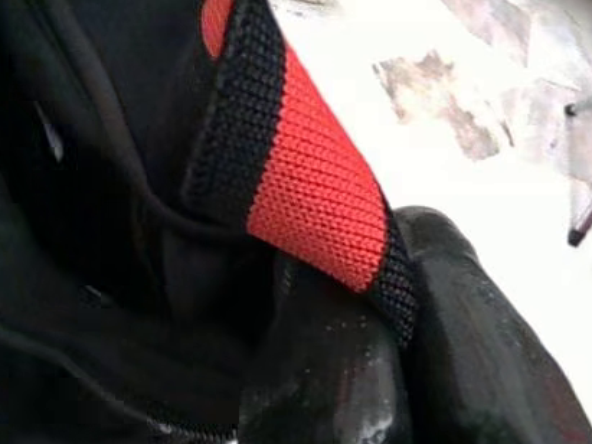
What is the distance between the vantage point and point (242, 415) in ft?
0.183

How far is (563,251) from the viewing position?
3.571 ft

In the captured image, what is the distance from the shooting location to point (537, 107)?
131.6 centimetres

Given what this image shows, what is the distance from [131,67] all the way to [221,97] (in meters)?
0.035

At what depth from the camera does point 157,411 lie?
3.75 inches

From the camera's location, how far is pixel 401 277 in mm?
62

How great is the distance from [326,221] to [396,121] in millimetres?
1109

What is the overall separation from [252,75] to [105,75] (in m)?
0.039

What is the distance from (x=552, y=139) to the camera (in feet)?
4.167

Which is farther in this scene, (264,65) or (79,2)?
(79,2)

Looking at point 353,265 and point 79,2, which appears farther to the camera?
point 79,2

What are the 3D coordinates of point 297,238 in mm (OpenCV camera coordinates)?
(0, 2, 58)

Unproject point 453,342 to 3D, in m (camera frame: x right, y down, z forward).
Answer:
(0.017, 0.013, 0.063)

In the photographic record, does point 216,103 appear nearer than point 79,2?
Yes

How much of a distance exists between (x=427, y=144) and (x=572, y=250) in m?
0.336

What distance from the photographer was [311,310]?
59 mm

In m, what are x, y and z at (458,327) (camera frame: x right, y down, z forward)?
(0.018, 0.012, 0.064)

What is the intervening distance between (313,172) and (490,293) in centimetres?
2.7

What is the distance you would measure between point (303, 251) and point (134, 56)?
4.4cm

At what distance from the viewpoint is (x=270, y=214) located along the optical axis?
57 millimetres

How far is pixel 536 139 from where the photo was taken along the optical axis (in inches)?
49.24
